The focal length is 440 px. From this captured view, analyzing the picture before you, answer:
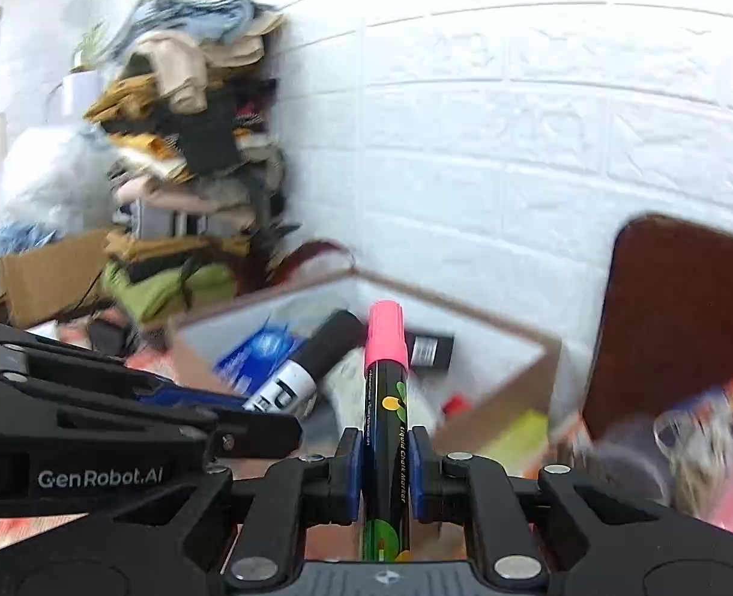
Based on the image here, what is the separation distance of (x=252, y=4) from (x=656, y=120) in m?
0.561

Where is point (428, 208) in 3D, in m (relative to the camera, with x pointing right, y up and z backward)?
(0.066, 0.097, -0.479)

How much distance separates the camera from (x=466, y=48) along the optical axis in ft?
1.260

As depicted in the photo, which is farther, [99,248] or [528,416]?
[99,248]

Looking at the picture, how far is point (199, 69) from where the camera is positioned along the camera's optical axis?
50.9 centimetres

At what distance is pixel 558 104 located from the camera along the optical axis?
334mm

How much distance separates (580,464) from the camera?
275mm

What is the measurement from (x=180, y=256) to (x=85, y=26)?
1.775m

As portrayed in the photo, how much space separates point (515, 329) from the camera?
1.402ft

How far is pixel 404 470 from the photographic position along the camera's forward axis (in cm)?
12.4

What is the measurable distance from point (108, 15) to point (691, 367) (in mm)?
2004

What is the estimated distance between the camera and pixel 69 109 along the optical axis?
4.196 feet

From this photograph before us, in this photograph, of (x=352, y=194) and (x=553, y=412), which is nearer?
(x=553, y=412)

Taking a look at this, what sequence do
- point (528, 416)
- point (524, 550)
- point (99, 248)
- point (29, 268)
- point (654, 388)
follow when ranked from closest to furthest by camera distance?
point (524, 550)
point (654, 388)
point (528, 416)
point (29, 268)
point (99, 248)

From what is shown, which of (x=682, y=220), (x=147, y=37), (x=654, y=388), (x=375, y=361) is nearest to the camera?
(x=375, y=361)

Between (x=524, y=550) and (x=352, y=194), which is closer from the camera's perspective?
(x=524, y=550)

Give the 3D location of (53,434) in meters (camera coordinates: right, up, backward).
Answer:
(-0.062, -0.025, -0.069)

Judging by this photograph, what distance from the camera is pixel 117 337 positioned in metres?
0.642

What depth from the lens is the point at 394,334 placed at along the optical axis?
0.557 ft

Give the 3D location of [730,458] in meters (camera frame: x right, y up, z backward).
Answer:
(0.239, -0.101, -0.208)

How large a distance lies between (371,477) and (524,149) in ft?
1.122

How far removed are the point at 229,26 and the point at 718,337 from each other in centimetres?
65.0

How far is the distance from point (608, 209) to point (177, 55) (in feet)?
1.769
